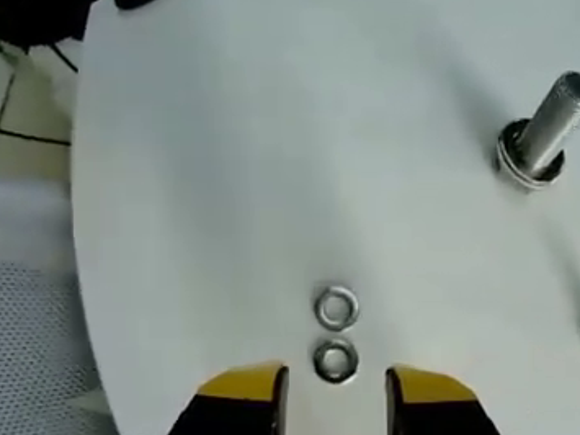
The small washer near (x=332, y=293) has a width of 1.9 centimetres.
